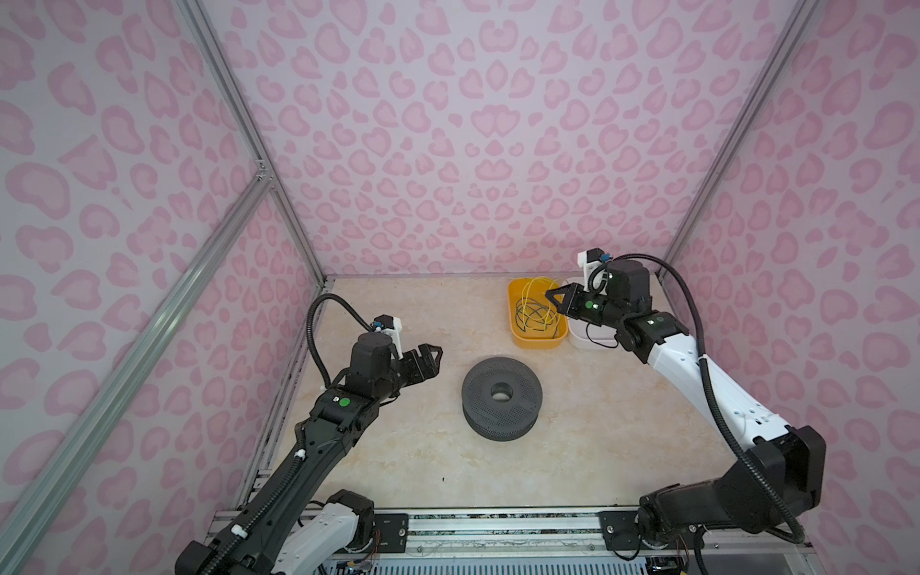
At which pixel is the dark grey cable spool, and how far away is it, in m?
(509, 420), 0.837 m
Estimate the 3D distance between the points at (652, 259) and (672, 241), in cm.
55.6
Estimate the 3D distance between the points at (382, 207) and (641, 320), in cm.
79.2
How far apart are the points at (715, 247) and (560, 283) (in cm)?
43.3
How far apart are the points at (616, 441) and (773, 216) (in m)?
0.64
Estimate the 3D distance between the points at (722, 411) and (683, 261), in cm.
84.3
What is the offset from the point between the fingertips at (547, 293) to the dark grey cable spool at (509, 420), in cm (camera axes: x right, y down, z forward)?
-8.2, 29.7, 4.0
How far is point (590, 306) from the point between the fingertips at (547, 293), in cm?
13.1
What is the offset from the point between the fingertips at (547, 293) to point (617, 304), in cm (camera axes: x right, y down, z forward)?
9.5, 2.7, -15.0
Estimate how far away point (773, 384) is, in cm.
83.1
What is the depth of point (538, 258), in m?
1.22
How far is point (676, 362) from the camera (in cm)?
52.4
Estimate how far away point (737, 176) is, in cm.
92.3
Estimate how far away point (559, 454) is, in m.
0.86
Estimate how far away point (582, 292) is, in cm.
70.6
